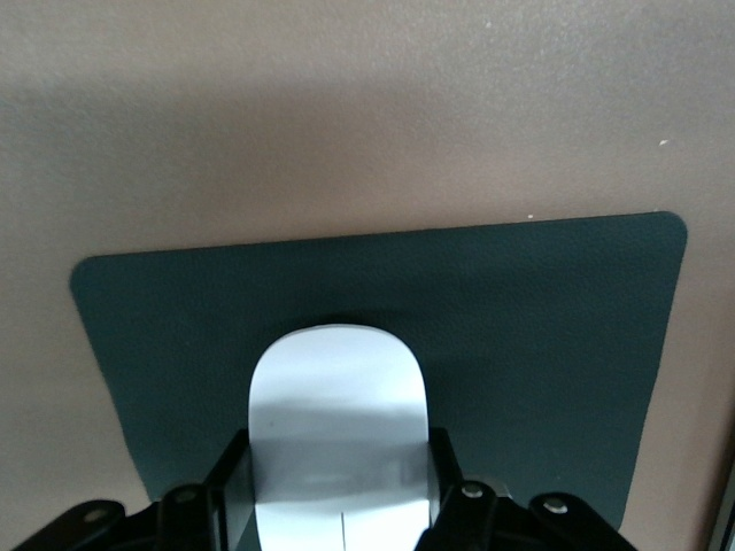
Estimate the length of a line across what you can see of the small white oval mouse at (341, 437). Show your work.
True span: about 5.8 cm
Endpoints: (251, 439), (428, 437)
Apparent span = sqrt((428 - 251)^2 + (439 - 437)^2) = 177 px
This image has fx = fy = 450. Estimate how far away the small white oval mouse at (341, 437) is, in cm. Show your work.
Distance = focal length * true span / apparent span = 450 * 5.8 / 177 = 14.7 cm
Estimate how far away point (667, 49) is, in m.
0.129
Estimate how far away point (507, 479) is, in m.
0.190
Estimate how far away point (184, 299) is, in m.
0.149
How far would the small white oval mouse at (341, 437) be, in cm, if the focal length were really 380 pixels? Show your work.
Distance = focal length * true span / apparent span = 380 * 5.8 / 177 = 12.5 cm
